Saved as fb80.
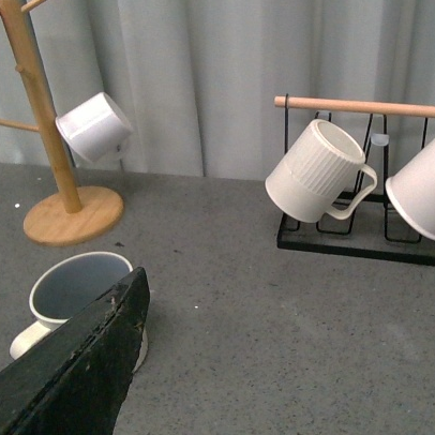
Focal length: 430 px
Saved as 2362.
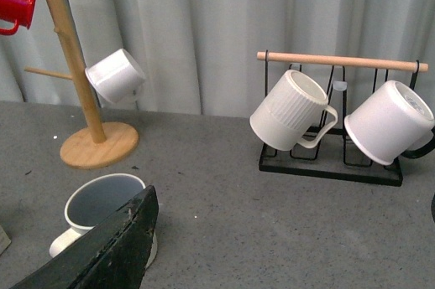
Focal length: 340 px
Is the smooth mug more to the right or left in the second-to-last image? left
